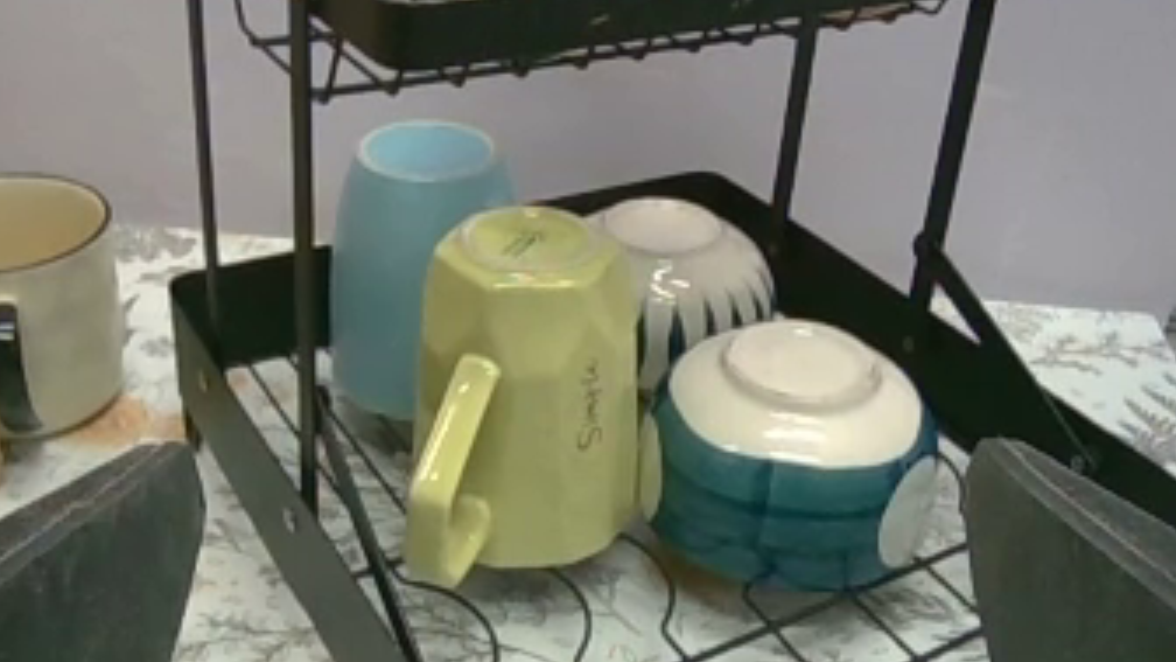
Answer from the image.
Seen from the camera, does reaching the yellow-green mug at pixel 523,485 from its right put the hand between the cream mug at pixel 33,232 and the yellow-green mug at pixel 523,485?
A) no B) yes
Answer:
A
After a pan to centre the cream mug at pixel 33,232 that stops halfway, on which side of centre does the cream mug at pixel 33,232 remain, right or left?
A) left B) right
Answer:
A
